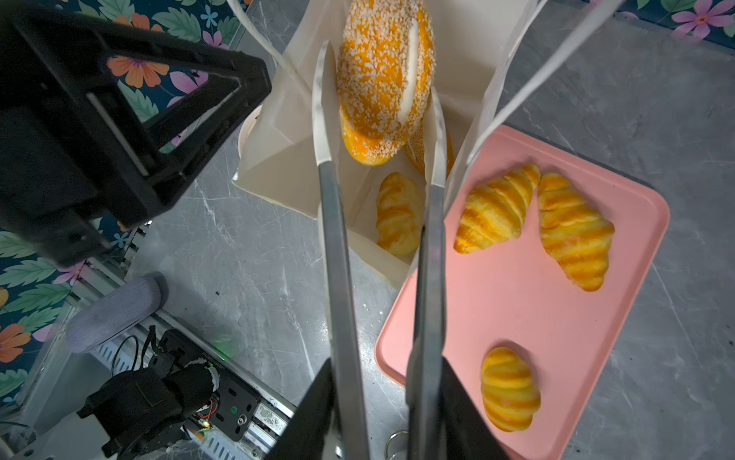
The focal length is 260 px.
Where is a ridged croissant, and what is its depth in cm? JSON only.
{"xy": [511, 396], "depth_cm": 31.0}
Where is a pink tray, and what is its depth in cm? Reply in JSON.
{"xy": [516, 305], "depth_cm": 36.1}
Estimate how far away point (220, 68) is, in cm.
11.4
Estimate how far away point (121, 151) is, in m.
0.088
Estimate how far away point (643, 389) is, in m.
0.332
